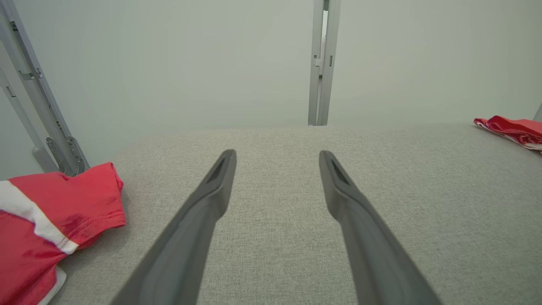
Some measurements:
3D distance between the surface at (x=51, y=208) and the surface at (x=242, y=88): 64.7 centimeters
distant one of the surface at (x=76, y=269), the surface at (x=394, y=140): the surface at (x=394, y=140)
the surface at (x=109, y=124) depth estimate: 82.8 centimeters
depth reading for the surface at (x=104, y=192): 24.7 centimeters
the surface at (x=242, y=88) rearward offset from the surface at (x=186, y=152): 36.2 centimeters
depth at the surface at (x=51, y=208): 19.9 centimeters
